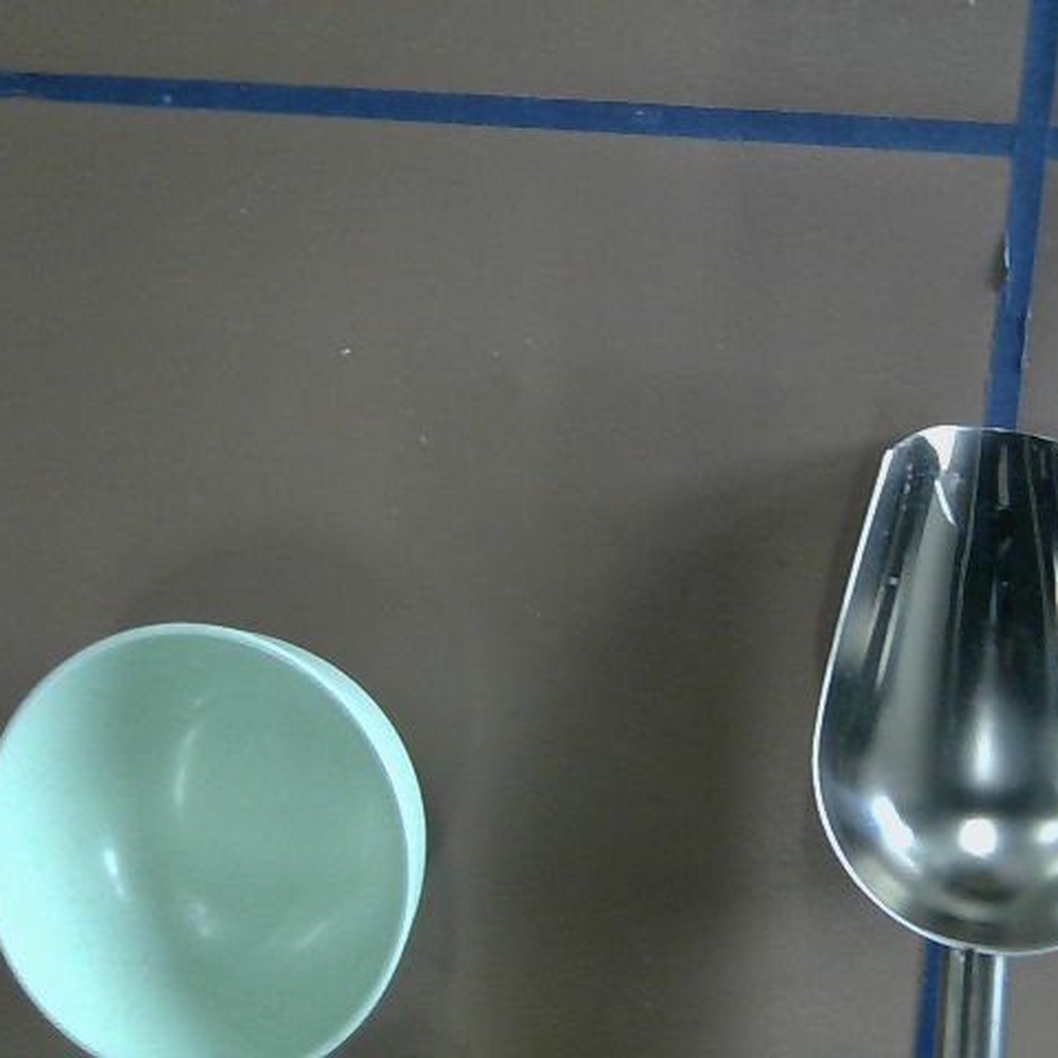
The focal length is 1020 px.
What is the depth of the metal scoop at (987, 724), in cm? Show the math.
Real size ≈ 15.3 cm
Opposite edges: (948, 426), (1017, 952)
Apparent size = √((1017 − 948)² + (952 − 426)²) = 531 px
Depth = focal length × real size ÷ apparent size = 1020 × 15.3 ÷ 531 = 29.4 cm
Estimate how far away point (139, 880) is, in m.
0.34
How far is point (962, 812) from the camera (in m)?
0.29
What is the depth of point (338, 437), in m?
0.34
